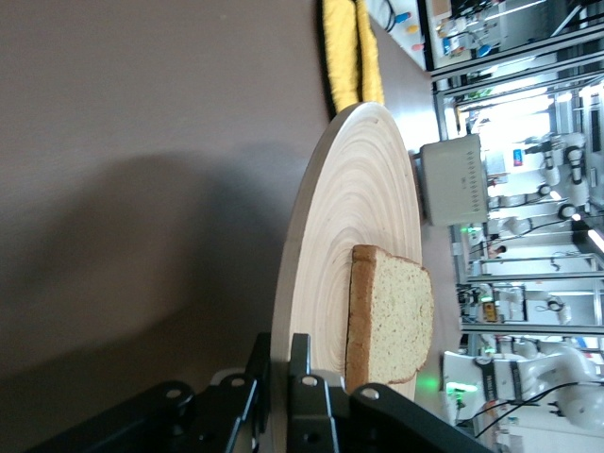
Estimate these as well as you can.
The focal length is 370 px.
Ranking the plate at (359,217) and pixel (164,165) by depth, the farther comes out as the plate at (359,217).
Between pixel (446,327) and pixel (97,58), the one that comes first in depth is pixel (97,58).
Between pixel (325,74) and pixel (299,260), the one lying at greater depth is pixel (325,74).
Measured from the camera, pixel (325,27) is 46.8cm away.
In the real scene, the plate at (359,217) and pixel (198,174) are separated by 12.1cm, point to point.
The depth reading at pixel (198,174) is 25.5cm.
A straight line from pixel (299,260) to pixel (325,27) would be 42.1cm long.
